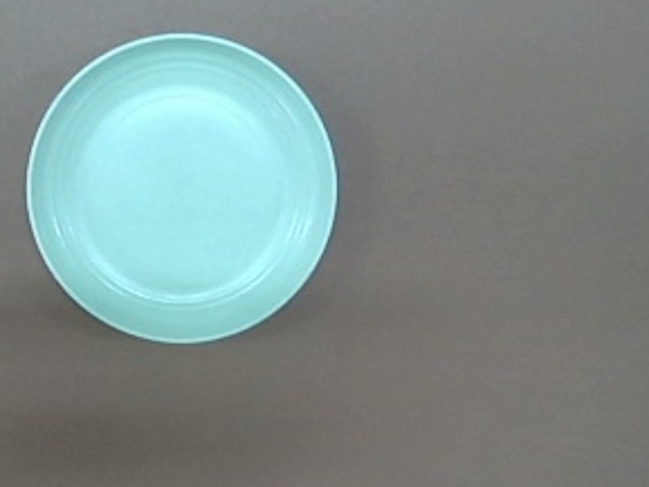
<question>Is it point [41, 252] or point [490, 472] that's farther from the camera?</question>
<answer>The more distant is point [490, 472].</answer>
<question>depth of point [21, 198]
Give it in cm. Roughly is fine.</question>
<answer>It's roughly 56 centimeters from the lens.</answer>
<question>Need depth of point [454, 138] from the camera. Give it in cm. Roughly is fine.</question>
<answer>The camera is 61 centimeters from point [454, 138].</answer>
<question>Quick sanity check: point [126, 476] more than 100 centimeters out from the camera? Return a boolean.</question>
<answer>False</answer>
